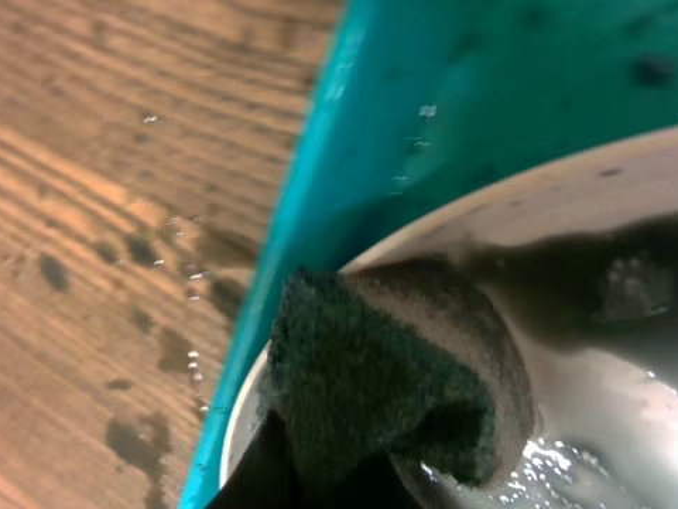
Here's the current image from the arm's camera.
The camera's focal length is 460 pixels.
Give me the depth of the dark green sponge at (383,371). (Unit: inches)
2.7 in

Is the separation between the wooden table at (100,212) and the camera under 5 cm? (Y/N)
N

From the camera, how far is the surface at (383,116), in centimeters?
7.4 cm

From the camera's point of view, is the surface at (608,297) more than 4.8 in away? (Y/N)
N

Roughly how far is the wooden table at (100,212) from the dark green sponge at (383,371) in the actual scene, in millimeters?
87 mm

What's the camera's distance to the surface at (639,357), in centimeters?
7.9 cm

